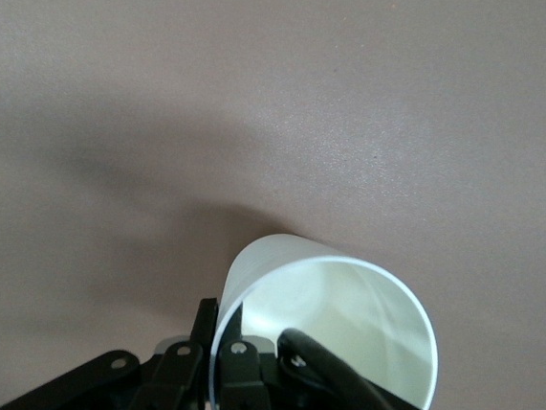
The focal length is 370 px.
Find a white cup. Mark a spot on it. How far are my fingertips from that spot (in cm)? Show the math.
Where the fingertips would meet: pixel (217, 318), depth ≈ 16.4 cm
White cup: pixel (290, 282), depth ≈ 18.9 cm
Ahead = object depth − fingertip depth = 18.9 − 16.4 = 2.5 cm
Right of the fingertips ≈ 3.5 cm
Down from the fingertips ≈ -0.9 cm
Total distance = √(ahead² + right² + down²) = √(2.5² + 3.5² + (-0.9)²) = 4.4 cm
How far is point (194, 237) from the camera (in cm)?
19.6
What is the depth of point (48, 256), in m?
0.197
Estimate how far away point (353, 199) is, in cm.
19.4
